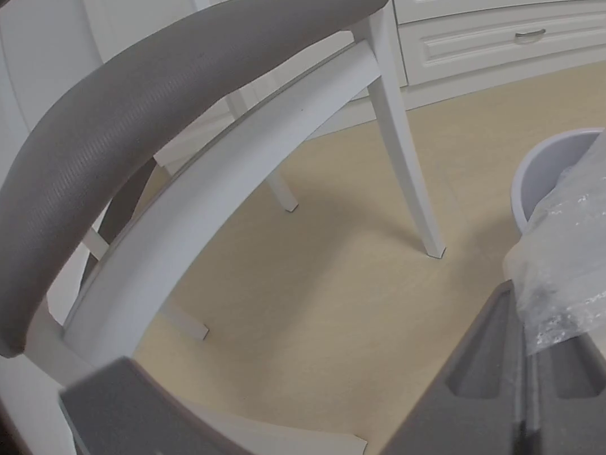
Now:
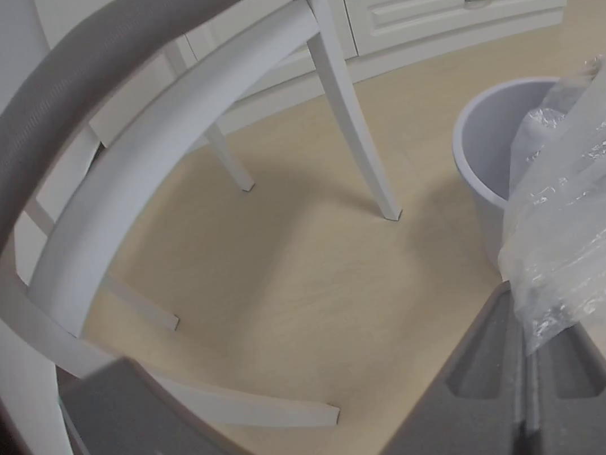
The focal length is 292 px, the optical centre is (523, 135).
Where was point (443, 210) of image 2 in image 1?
[487, 250]
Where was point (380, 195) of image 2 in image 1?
[426, 233]
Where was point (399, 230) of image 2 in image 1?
[442, 267]
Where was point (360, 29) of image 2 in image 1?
[412, 59]
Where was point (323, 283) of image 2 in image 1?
[361, 313]
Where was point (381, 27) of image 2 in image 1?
[432, 58]
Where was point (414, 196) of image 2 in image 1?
[459, 234]
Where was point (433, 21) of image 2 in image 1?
[484, 54]
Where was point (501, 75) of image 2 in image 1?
[549, 112]
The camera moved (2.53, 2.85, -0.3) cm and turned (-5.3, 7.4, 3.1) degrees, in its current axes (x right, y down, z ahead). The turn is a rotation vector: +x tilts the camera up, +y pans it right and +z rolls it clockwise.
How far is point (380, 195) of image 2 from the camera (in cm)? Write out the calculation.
In image 1: (426, 233)
Lens distortion: too large to triangulate
Depth ≈ 42.7 cm
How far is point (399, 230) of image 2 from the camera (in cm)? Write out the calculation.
In image 1: (442, 267)
Lens distortion: too large to triangulate
Depth ≈ 46.5 cm
